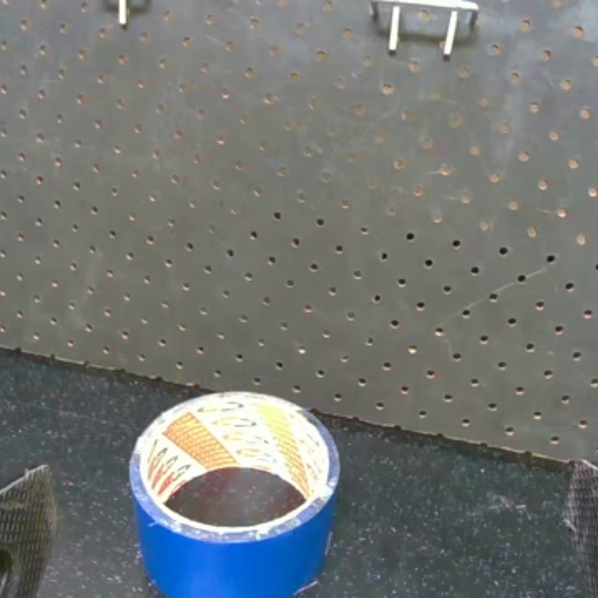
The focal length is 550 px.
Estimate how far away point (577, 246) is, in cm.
29.7
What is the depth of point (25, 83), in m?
0.329
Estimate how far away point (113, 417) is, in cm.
32.4
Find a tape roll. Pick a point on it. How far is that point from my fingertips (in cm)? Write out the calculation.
Where the fingertips would meet: pixel (314, 471), depth ≈ 9.9 cm
Tape roll: pixel (243, 432), depth ≈ 28.0 cm
Ahead = object depth − fingertip depth = 28.0 − 9.9 = 18.1 cm
Right of the fingertips ≈ -3.6 cm
Down from the fingertips ≈ 3.5 cm
Straight-line distance = √(ahead² + right² + down²) = √(18.1² + (-3.6)² + 3.5²) = 18.8 cm
